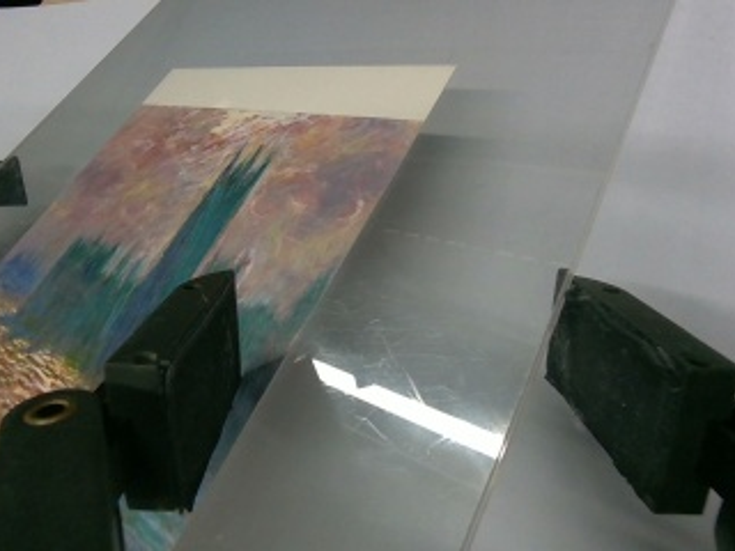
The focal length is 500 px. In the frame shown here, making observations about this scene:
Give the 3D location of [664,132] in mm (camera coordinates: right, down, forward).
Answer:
(78, -38, 132)

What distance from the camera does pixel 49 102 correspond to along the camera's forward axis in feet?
1.035

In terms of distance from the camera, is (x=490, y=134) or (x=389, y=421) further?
(x=490, y=134)

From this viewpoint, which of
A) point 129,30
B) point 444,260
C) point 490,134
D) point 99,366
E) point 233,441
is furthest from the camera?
point 129,30

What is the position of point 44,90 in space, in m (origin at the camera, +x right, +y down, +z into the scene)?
(-0.216, -0.124, 0.326)

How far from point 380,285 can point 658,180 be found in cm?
7.5

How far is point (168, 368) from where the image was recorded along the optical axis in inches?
2.49

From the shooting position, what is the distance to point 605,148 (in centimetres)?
13.7

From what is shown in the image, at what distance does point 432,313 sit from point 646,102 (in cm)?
8.5

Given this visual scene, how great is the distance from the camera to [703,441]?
0.221ft

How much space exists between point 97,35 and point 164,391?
0.351 m

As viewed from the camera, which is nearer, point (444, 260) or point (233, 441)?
point (233, 441)

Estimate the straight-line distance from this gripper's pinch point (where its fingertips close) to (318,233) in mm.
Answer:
25

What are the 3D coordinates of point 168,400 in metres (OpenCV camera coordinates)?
(-0.026, 0.016, 0.063)

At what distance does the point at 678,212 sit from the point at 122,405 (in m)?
0.127

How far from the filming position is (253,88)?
172 millimetres

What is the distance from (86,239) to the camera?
0.158 m

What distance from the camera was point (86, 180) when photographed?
181mm

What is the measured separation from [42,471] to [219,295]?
0.037 metres

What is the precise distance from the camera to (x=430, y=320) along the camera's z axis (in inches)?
4.60

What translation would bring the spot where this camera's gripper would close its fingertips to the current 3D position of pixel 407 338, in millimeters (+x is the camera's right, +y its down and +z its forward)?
(4, 8, 2)

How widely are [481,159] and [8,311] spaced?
0.154m

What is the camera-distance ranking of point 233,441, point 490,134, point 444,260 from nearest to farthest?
point 233,441 < point 444,260 < point 490,134

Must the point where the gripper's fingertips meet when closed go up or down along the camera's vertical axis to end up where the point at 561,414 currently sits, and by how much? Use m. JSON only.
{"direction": "down", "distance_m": 0.024}

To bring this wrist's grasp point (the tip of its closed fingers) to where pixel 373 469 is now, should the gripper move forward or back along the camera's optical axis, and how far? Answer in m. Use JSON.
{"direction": "back", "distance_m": 0.018}

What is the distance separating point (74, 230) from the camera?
0.163 m

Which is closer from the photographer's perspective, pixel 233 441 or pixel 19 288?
pixel 233 441
